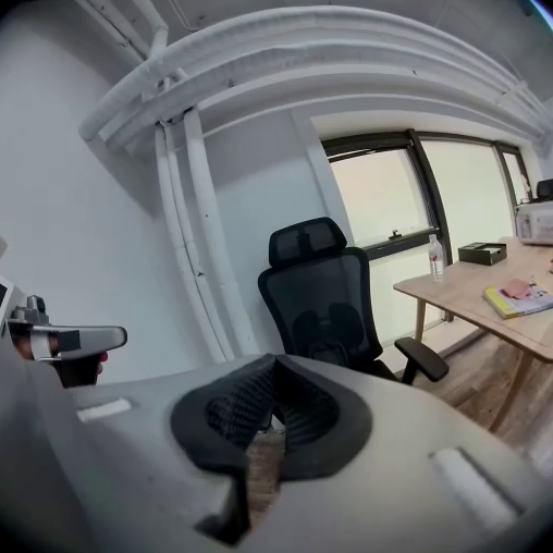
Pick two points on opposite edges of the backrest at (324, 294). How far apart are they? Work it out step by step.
Actual size ≈ 48.7 cm
Edge pixels: (267, 304), (369, 288)
Size in the image = √((369 − 267)² + (304 − 288)²) = 103 px
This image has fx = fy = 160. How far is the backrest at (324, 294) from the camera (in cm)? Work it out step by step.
Depth = focal length × actual size / size in the image = 160 × 48.7 / 103 = 75.7 cm
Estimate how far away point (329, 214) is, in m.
0.820
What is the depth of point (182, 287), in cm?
95.1
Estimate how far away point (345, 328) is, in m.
0.703
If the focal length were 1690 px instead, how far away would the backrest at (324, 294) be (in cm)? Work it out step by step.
Depth = focal length × actual size / size in the image = 1690 × 48.7 / 103 = 799.1 cm
